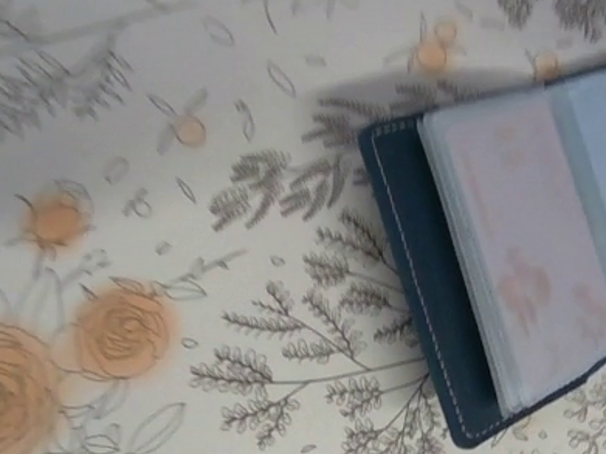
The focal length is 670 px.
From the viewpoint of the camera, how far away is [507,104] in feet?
0.717

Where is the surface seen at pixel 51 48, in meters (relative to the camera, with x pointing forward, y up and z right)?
(0.204, 0.053, -0.075)

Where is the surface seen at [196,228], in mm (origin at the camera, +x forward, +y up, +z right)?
(210, -1, -33)

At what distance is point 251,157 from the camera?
0.217 m

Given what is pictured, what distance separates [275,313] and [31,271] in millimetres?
74

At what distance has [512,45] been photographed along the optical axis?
0.245m

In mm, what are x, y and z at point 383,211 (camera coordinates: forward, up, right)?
(205, 5, 25)

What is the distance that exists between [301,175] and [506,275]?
72 mm

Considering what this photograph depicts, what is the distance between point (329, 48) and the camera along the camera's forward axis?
0.227 metres

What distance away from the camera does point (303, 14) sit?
226 millimetres

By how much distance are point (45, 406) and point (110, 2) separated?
12.3 centimetres

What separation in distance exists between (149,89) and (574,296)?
0.500 ft

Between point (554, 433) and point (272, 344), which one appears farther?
point (554, 433)

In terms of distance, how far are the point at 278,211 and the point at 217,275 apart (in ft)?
0.092

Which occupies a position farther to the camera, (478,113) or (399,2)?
(399,2)

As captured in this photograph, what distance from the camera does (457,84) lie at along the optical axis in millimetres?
238

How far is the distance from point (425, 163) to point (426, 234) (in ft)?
0.071

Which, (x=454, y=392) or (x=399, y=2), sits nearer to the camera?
(x=454, y=392)

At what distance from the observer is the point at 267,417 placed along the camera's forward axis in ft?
0.687

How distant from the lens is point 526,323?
20.5 cm

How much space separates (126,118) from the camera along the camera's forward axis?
208mm
